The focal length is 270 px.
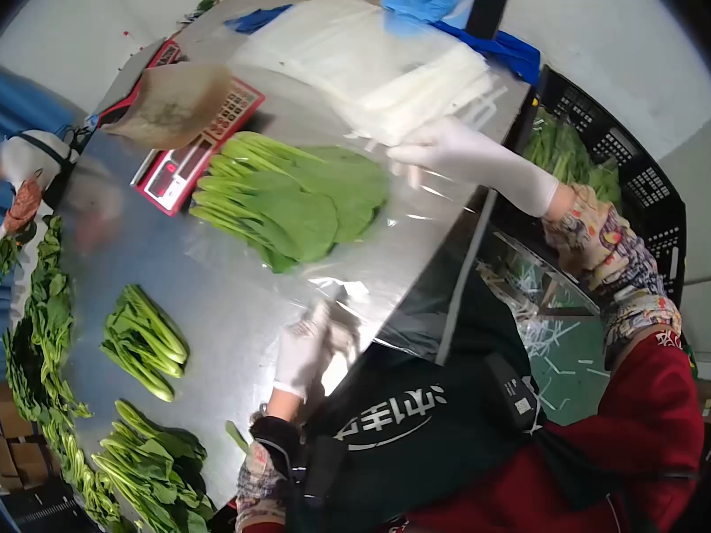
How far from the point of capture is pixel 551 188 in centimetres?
19.8

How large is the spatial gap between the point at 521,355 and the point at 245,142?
0.57 m

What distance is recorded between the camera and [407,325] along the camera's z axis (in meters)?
0.37

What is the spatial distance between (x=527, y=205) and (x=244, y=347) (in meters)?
0.43

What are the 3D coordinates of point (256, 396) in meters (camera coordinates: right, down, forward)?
(-0.160, 0.212, 0.387)

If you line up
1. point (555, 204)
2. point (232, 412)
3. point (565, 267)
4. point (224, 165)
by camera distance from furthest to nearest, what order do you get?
point (224, 165)
point (232, 412)
point (565, 267)
point (555, 204)

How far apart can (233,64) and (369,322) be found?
2.398ft

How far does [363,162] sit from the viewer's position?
14.77 inches

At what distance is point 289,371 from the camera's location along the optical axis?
283 mm

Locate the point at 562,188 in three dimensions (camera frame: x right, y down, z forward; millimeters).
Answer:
(198, -74, 196)

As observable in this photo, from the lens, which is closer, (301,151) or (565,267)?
(565,267)

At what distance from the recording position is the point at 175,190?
419mm

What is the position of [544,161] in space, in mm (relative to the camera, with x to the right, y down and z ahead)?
(472, -260, 520)

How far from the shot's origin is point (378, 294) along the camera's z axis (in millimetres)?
393

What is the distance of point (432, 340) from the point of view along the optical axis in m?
0.35

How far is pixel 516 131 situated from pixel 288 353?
0.54 meters

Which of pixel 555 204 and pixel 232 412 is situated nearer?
pixel 555 204

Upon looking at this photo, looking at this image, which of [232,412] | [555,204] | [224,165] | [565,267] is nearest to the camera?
[555,204]

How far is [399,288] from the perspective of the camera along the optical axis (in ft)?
1.29

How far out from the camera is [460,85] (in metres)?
0.41

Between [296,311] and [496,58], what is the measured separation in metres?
0.67

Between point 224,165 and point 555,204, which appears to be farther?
point 224,165

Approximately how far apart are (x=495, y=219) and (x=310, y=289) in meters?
0.50
